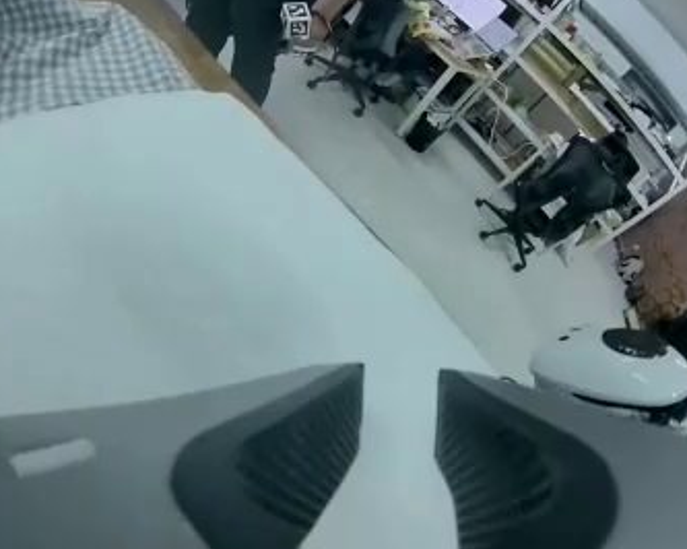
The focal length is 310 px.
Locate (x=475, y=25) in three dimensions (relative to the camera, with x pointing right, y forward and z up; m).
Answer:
(1.085, 1.953, 2.144)

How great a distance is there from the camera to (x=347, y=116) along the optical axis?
7.010ft

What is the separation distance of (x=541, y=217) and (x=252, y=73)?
2.050 meters

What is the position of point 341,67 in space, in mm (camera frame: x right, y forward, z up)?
(-77, 2158, 1658)

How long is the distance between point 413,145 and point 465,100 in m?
0.728

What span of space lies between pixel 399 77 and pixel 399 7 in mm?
670

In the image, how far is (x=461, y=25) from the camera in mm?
2002

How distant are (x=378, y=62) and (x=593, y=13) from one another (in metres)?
2.402

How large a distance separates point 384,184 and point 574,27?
9.007 ft

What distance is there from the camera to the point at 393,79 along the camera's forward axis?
7.265 feet

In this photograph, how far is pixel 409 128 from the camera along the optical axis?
2.265 metres

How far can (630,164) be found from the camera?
4.844 ft

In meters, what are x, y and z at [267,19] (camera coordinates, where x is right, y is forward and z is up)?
(-0.286, 0.786, 0.787)

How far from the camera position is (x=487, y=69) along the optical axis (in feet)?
6.847

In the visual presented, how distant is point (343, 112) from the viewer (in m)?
2.145

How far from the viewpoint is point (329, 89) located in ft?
7.143

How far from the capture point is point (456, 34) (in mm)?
1931
